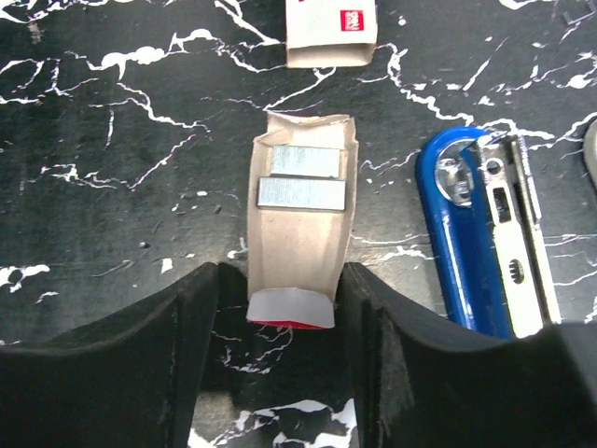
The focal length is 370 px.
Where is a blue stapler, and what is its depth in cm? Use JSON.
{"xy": [476, 182], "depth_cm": 13.2}
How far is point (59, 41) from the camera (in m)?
0.170
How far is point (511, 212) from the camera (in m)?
0.127
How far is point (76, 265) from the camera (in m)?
0.158
